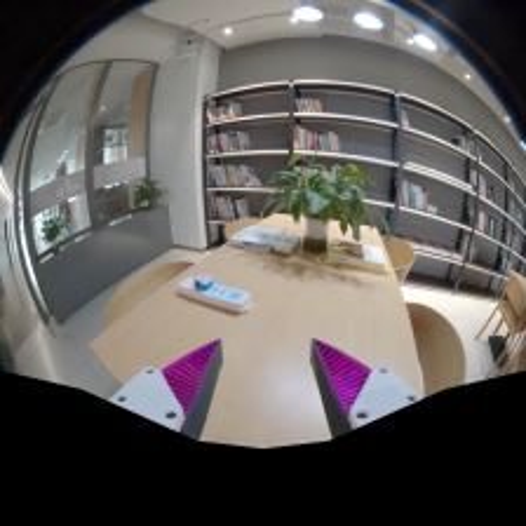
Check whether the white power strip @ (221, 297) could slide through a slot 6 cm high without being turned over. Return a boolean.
True
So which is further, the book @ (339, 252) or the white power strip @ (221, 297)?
The book.
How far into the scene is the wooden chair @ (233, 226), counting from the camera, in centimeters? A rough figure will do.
Around 119 cm.
